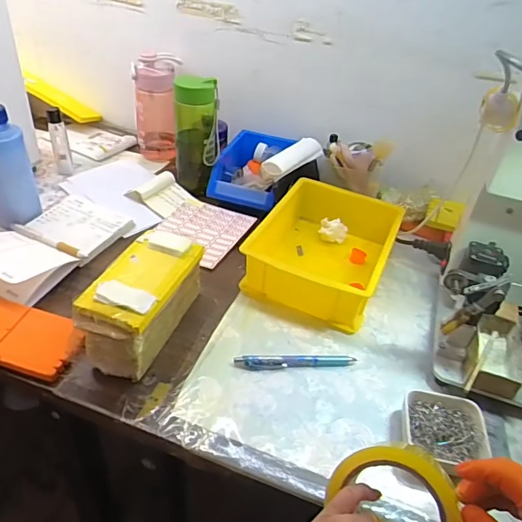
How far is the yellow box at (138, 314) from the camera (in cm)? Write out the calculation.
Edges: (193, 243), (103, 374)
Physical size parallel to the image plane ~ 18.7 cm
Size in pixels = sqrt((193 - 103)**2 + (374 - 243)**2) = 159 px
Focal length ~ 470 px
Distance from the camera = focal length * physical size / size in pixels = 470 * 18.7 / 159 = 55.3 cm
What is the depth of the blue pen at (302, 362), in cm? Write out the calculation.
Edges: (233, 362), (355, 362)
Physical size parallel to the image plane ~ 14.3 cm
Size in pixels = 355 - 233 = 122 px
Distance from the camera = focal length * physical size / size in pixels = 470 * 14.3 / 122 = 55.1 cm
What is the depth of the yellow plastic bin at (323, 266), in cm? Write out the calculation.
Edges: (245, 239), (376, 289)
Physical size parallel to the image plane ~ 20.2 cm
Size in pixels = sqrt((376 - 245)**2 + (289 - 239)**2) = 140 px
Distance from the camera = focal length * physical size / size in pixels = 470 * 20.2 / 140 = 67.8 cm
